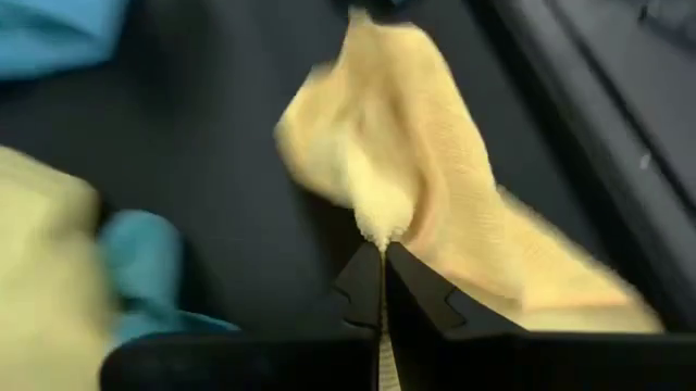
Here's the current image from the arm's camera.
farther from viewpoint the surface at (138, 149) vs the surface at (248, 25) - The surface at (248, 25)
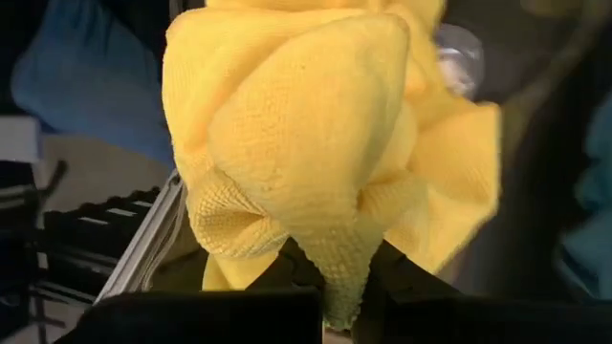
farther from viewpoint the surface at (542, 255) vs the surface at (361, 315) - The surface at (542, 255)
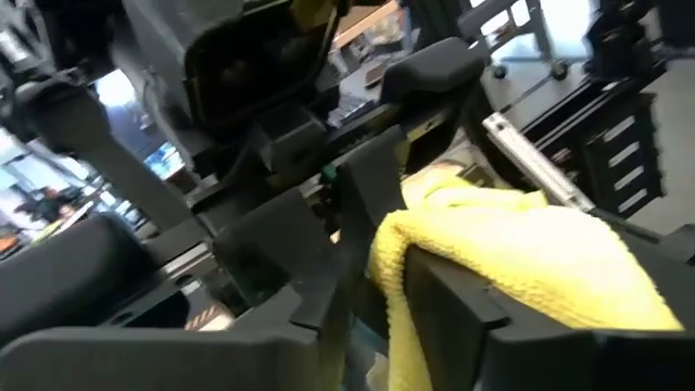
farther from viewpoint the surface at (191, 367) vs the surface at (405, 99) - The surface at (405, 99)
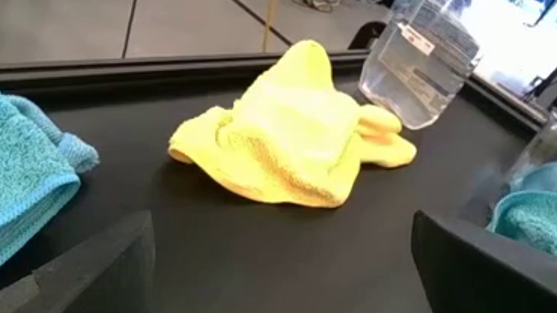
farther from viewpoint the surface at (88, 6) vs the surface at (334, 241) - The surface at (88, 6)
